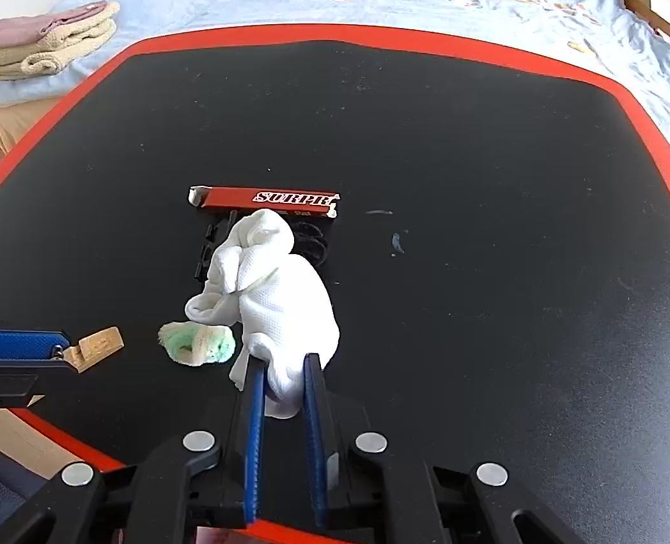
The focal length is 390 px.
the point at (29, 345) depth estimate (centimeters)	13
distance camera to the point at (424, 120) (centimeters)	30
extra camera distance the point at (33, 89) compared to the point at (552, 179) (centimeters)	33
